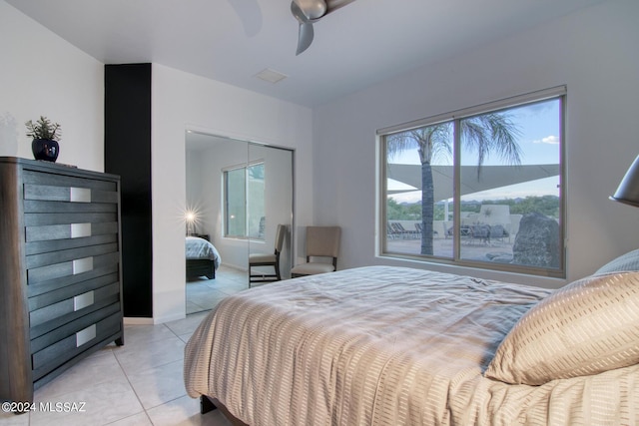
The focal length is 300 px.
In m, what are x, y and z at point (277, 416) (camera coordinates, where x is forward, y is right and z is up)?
(1.13, -0.16, -0.76)

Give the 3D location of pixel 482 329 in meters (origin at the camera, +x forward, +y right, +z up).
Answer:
(1.13, 0.61, -0.44)

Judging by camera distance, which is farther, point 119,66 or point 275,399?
point 119,66

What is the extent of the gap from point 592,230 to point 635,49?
130cm

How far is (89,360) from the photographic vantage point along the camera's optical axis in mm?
2330

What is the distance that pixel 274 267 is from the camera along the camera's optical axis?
13.8 ft

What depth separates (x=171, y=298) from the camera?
323 cm

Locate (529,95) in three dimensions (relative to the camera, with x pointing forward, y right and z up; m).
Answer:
(2.57, 1.78, 1.00)

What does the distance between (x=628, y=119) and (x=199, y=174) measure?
12.7 feet

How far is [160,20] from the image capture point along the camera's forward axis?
2422 mm

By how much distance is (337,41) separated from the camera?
8.93 ft

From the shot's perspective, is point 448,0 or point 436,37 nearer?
point 448,0

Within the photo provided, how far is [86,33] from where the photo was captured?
257 centimetres

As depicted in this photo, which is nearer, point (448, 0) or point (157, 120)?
point (448, 0)

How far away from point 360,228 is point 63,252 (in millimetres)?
2932

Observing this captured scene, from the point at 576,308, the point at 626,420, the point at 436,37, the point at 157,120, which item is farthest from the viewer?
the point at 157,120

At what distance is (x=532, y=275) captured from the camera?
2.59 m

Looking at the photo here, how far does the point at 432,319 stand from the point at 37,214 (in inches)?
90.6

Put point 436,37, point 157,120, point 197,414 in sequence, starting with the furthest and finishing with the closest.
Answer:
1. point 157,120
2. point 436,37
3. point 197,414

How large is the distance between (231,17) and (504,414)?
9.35 ft

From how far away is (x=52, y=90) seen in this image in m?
2.58

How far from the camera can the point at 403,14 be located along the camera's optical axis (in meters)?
2.34

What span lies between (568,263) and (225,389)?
2.65 m
